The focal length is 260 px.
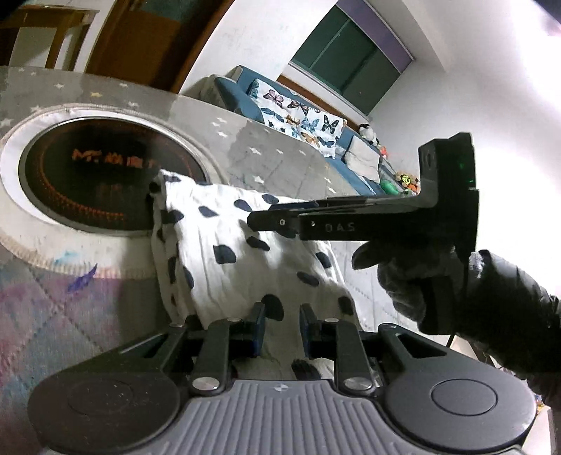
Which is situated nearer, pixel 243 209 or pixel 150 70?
pixel 243 209

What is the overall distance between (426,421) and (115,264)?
0.194 m

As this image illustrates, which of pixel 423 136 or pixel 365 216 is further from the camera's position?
pixel 423 136

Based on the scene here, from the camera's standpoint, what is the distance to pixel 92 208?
17.8 cm

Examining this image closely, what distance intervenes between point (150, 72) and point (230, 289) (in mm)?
2423

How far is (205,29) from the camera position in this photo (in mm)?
1434

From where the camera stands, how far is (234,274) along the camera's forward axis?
0.550 ft

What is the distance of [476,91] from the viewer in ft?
7.396

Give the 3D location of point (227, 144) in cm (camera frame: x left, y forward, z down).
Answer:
(9.5, 42.2, -17.8)

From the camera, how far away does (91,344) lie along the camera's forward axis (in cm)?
11.2

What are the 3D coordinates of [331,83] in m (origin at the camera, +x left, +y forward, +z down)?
(-0.669, 2.971, -2.198)

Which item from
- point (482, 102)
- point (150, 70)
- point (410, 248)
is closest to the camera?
point (410, 248)

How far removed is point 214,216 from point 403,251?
0.514 ft

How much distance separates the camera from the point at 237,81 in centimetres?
181.2

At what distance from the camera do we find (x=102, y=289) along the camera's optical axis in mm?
140

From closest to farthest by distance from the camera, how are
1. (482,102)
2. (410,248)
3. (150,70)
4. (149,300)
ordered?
(149,300)
(410,248)
(150,70)
(482,102)

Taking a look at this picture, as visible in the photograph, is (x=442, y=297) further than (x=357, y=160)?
No

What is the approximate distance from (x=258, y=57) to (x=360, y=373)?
243.6 cm

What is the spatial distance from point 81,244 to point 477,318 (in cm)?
34.4

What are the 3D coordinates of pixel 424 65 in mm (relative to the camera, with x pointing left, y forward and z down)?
(-2152, 2788, -2735)

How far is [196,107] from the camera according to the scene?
48.7 cm

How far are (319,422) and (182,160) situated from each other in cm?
33.6

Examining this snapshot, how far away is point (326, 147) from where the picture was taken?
8.226 feet
